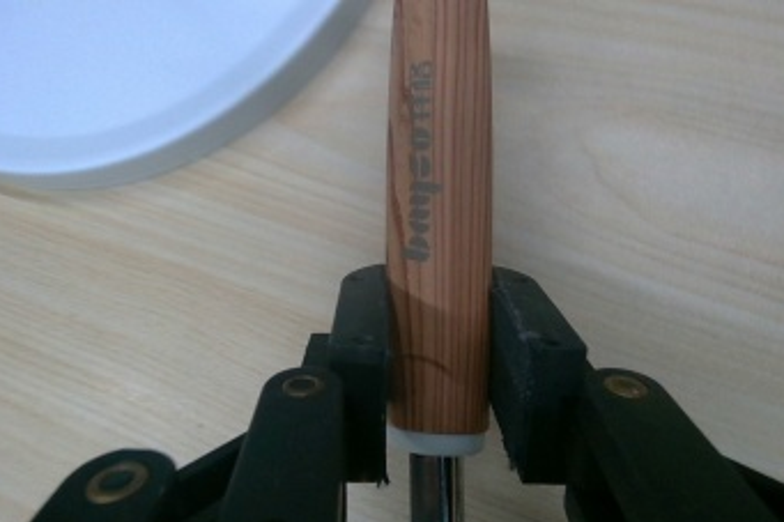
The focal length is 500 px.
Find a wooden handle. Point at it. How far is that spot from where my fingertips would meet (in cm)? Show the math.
Where the fingertips would meet: pixel (429, 304), depth: about 11.2 cm
Wooden handle: pixel (440, 132), depth: about 8.3 cm
Ahead = object depth - fingertip depth = 8.3 - 11.2 = -2.9 cm
Right of the fingertips: about 0.0 cm
Down from the fingertips: about -3.0 cm
Distance = sqrt(ahead^2 + right^2 + down^2) = sqrt((-2.9)^2 + 0.0^2 + (-3.0)^2) = 4.2 cm
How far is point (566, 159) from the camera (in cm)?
13.4
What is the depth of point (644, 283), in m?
0.13
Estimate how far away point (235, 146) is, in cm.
15.2
